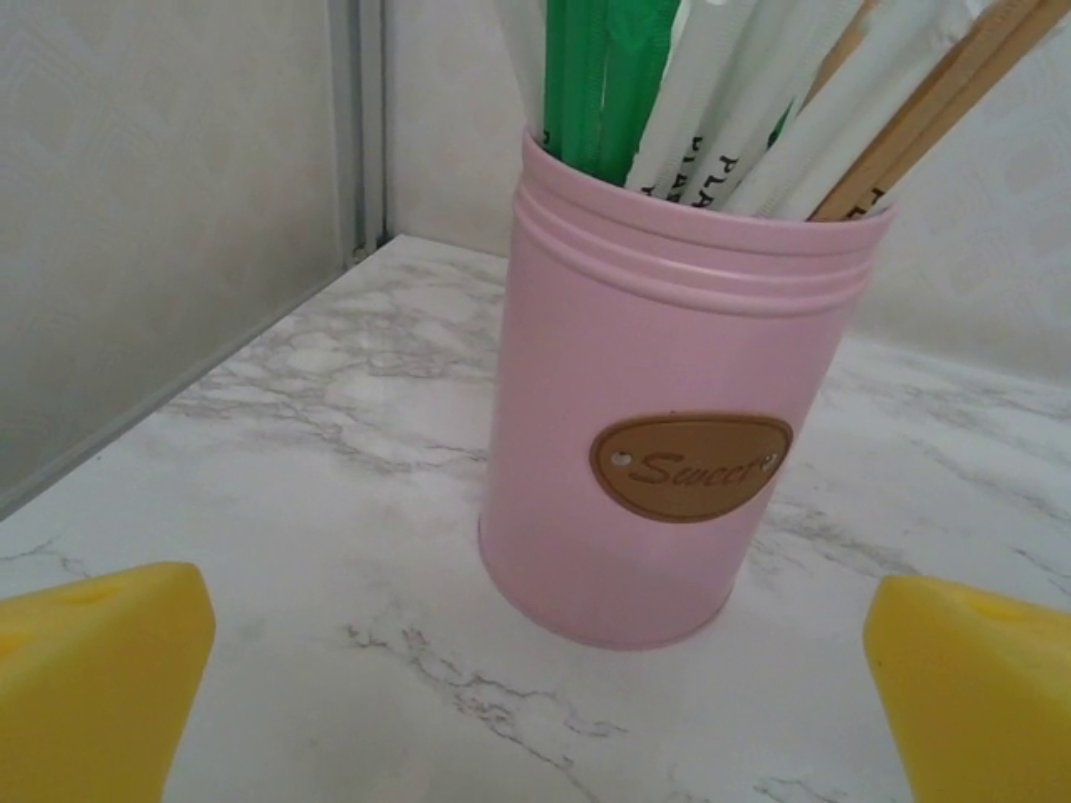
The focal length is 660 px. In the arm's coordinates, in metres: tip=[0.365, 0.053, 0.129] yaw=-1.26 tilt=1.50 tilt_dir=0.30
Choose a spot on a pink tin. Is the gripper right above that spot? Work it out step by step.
Pink tin: pixel (671, 333)
Spot straight below the gripper: below the image
Error right in the image ≈ 0.030 m
Error up in the image ≈ 0.078 m
Image right, in the arm's axes = (cos(yaw), sin(yaw)) = (cos(-1.26), sin(-1.26)) = (0.306, -0.952)
Image up, in the arm's axes = (-sin(yaw), cos(yaw)) = (0.952, 0.306)
Move = error right × image right + error up × image up = 0.030 × (0.306, -0.952) + 0.078 × (0.952, 0.306) = (0.083, -0.005) m
Target = tip + move = (0.365, 0.053) + (0.083, -0.005) = (0.448, 0.048) m
Distance to move = √(0.083² + (-0.005)²) = 0.083 m
Lined up (within 0.02 m)? 0.083 ≥ 0.02, so no
